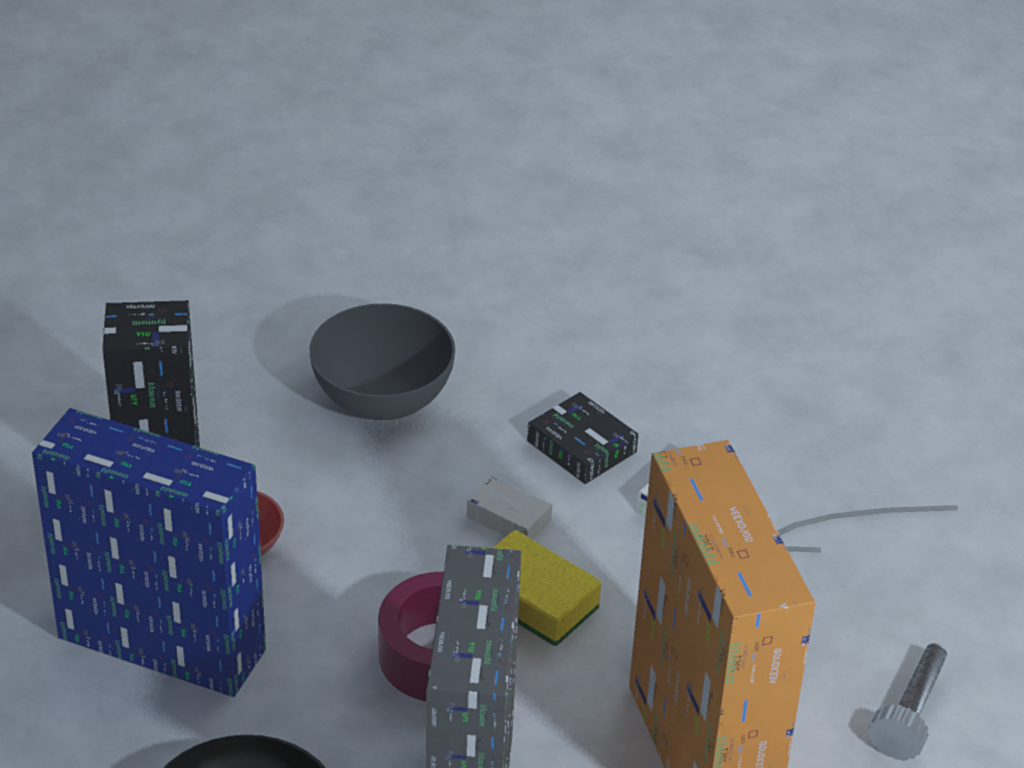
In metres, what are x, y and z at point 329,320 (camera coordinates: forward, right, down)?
(2.254, -0.180, -0.063)

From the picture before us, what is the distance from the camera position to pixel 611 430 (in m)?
2.198

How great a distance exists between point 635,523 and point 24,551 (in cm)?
56.3

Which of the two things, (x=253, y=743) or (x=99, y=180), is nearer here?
(x=253, y=743)

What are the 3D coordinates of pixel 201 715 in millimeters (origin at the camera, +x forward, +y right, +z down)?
(1945, -264, 282)

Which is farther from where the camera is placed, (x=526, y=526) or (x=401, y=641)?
(x=526, y=526)

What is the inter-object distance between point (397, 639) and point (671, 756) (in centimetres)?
25.4

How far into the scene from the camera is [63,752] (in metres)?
1.910

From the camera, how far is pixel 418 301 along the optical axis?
7.805ft

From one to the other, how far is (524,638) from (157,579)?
0.335 metres

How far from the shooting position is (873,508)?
7.102ft

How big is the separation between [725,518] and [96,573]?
0.546 meters

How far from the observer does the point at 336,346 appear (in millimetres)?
2270

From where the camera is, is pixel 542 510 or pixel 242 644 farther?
pixel 542 510

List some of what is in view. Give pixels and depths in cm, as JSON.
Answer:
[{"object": "box", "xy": [582, 437], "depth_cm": 218.9}]

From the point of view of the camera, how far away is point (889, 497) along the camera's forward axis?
2177 millimetres

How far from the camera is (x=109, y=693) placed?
196.1 centimetres

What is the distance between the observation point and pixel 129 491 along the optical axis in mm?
1844
